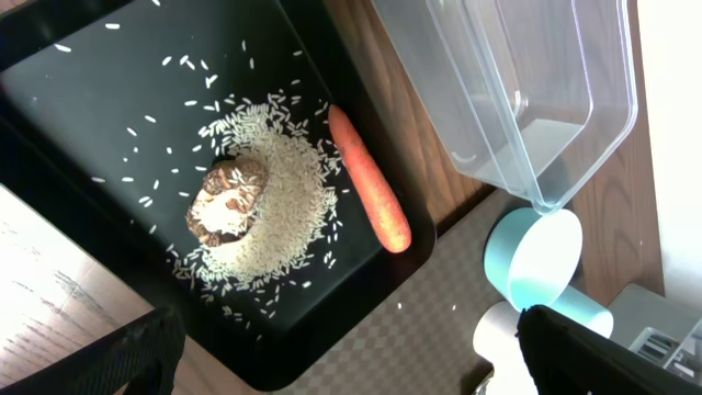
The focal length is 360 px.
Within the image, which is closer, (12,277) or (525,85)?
(12,277)

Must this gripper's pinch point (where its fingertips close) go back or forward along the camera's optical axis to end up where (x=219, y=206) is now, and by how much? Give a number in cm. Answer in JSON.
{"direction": "forward", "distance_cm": 13.6}

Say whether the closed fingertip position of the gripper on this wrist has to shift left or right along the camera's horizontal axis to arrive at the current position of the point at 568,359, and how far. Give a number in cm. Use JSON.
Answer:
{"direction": "right", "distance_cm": 4.7}

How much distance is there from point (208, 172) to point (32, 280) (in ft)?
0.394

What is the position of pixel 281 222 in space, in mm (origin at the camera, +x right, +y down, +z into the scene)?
(-55, 18, 273)

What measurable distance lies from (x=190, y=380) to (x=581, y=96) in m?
0.408

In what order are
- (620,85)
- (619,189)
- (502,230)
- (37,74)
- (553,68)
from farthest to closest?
(619,189) > (502,230) > (553,68) > (620,85) > (37,74)

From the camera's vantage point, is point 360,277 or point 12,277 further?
point 360,277

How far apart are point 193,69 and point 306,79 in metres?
0.074

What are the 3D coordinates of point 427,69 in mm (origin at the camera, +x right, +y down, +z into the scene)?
(55, -96, 265)

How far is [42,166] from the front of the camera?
19.6cm

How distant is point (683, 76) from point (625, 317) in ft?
1.214

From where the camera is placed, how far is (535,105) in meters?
0.355

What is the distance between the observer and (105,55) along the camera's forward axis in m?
0.198

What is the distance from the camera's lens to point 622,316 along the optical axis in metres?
0.573

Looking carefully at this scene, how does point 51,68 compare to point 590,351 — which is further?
point 51,68

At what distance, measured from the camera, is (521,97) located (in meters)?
0.360

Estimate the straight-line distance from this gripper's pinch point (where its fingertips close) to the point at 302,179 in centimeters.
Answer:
18.7

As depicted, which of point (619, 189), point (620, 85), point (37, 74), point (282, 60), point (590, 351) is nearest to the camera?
point (590, 351)

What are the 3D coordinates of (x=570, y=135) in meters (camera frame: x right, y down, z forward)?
(0.196, -0.056, 0.319)

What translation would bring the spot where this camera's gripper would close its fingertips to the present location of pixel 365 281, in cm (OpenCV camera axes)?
(1.2, 4.0, 22.2)

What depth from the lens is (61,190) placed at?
0.201 meters

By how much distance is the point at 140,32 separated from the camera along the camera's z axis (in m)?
0.203

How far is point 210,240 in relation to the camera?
0.777ft

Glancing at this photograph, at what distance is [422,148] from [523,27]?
138mm

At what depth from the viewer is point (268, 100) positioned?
24.6cm

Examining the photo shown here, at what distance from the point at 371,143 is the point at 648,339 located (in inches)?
22.43
